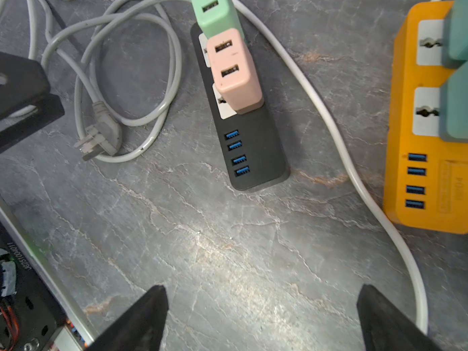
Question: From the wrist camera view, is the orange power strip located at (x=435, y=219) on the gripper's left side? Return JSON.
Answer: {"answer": false}

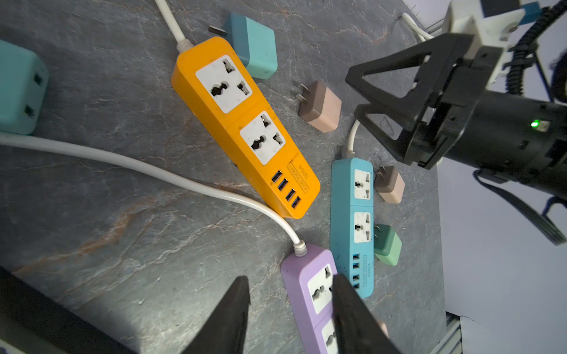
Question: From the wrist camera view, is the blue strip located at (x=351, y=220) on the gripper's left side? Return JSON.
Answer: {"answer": false}

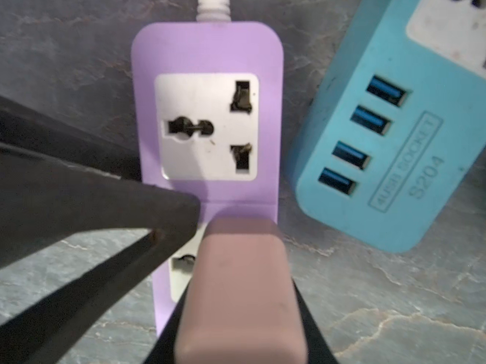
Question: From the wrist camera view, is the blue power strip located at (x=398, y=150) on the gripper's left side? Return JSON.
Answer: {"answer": false}

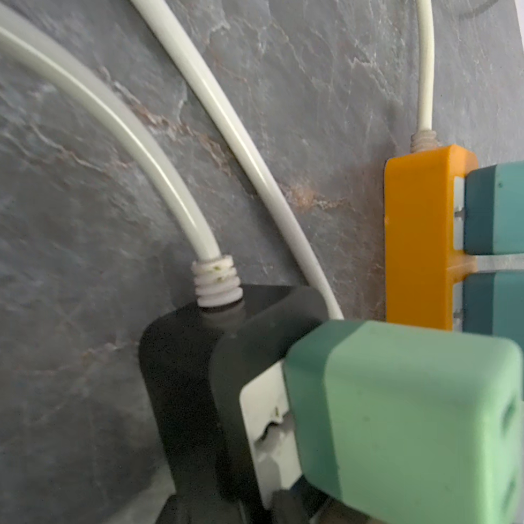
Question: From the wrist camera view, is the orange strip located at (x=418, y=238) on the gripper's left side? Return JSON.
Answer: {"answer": false}

